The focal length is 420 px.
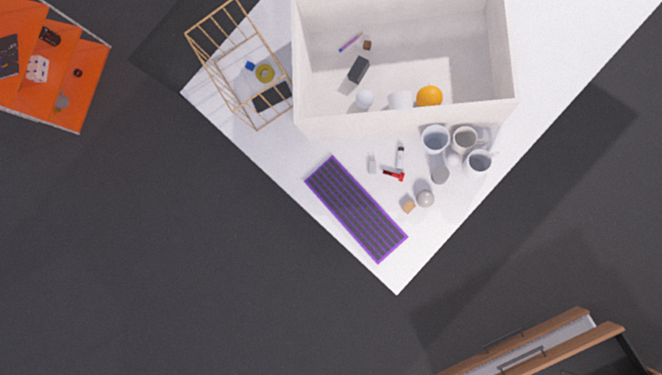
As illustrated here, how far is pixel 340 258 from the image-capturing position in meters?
2.096

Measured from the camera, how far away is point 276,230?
7.127 feet

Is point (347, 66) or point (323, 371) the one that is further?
point (323, 371)

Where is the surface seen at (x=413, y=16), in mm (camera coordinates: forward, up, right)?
(1369, 560, 270)

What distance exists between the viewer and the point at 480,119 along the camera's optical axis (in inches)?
47.86

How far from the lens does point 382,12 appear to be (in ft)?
4.392

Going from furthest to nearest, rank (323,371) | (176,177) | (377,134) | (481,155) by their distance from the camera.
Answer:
(176,177) → (323,371) → (377,134) → (481,155)

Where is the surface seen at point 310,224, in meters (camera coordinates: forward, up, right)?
(2.146, -0.192, -0.106)

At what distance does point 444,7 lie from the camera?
4.363 ft

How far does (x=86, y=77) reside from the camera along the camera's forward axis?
2491 mm

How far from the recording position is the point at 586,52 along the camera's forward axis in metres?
1.281

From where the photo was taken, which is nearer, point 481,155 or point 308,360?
point 481,155

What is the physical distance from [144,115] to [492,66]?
1.930 metres

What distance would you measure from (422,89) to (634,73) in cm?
135.2

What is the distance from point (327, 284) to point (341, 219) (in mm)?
859

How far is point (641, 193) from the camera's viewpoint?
1905 millimetres

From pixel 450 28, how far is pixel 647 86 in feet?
4.043
